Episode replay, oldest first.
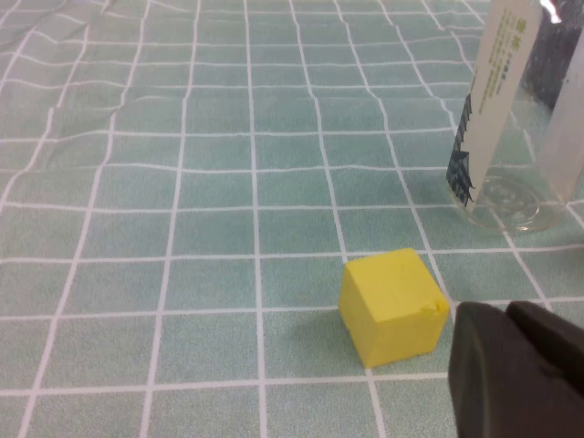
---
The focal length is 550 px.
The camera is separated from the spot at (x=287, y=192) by 340 mm.
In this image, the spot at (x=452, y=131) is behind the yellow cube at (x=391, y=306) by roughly 167 mm.
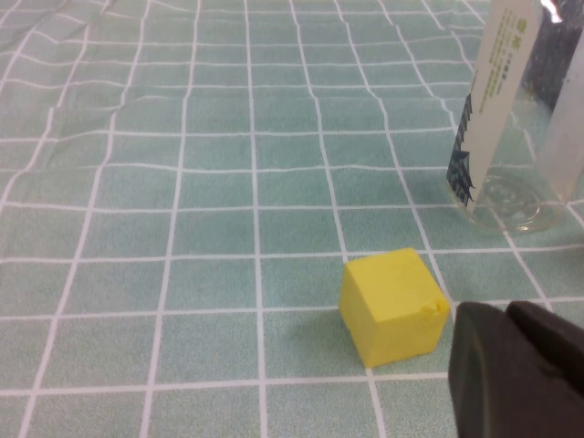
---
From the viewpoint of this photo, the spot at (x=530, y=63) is 263 mm away.
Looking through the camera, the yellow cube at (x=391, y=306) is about 227 mm away.
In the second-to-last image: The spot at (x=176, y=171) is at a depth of 352 mm.
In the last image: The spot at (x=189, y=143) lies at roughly 375 mm from the camera.
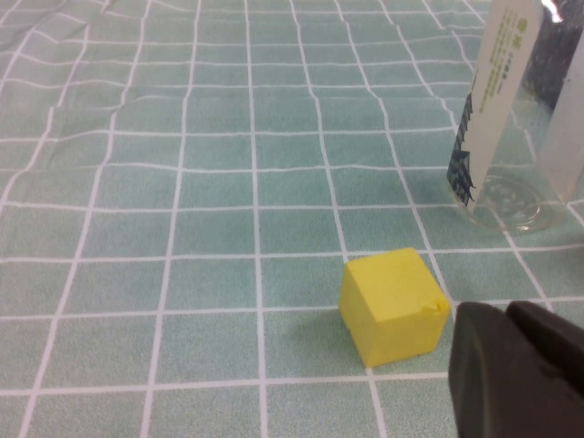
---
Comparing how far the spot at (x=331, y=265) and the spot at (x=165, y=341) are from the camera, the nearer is the spot at (x=165, y=341).
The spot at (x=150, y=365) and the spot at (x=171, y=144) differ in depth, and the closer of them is the spot at (x=150, y=365).
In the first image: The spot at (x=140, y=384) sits 238 mm from the camera.
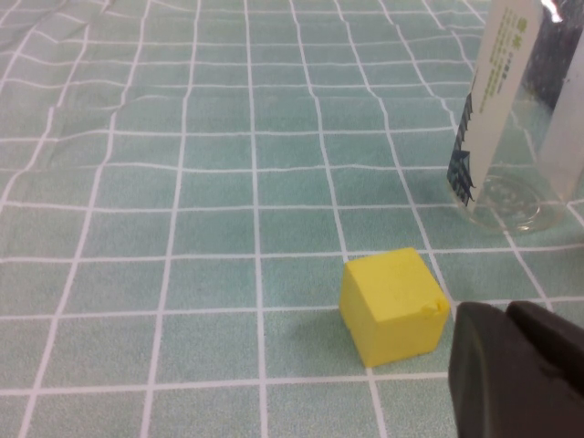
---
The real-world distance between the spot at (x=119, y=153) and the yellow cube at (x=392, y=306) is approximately 220 mm.
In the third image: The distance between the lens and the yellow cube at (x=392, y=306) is 227 mm.
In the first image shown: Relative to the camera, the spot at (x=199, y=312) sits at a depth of 268 mm.
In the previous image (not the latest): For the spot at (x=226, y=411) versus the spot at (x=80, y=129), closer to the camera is the spot at (x=226, y=411).
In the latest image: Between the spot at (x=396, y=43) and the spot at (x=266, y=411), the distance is 386 mm.
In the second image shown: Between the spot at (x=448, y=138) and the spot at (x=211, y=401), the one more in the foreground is the spot at (x=211, y=401).
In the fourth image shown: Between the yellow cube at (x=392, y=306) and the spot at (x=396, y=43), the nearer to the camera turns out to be the yellow cube at (x=392, y=306).
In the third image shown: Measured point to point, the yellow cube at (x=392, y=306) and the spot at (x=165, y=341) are 105 mm apart.
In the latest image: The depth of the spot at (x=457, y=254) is 304 mm.
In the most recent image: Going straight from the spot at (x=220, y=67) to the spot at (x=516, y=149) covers 261 mm.
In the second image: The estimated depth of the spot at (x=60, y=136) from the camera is 377 mm.
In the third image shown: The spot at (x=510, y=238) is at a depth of 314 mm.
